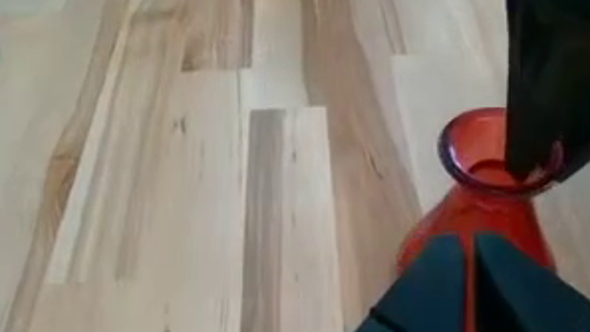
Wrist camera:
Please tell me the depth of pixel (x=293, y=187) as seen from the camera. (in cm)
34.2 centimeters.

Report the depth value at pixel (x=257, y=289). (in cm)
30.0 centimeters.

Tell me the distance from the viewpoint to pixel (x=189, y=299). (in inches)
11.8 inches.

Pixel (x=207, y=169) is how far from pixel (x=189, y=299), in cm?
8.0 centimeters.

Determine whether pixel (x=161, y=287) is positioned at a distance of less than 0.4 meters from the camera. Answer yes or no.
Yes.

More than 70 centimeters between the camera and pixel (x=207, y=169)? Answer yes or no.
No.

